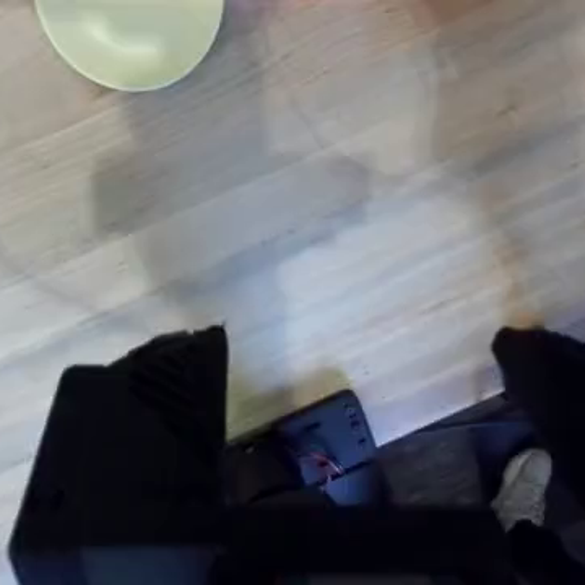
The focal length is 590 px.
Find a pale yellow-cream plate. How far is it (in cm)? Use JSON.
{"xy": [130, 31], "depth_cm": 37.4}
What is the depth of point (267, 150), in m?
0.42
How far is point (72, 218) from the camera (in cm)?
41.5
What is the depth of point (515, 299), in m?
0.49
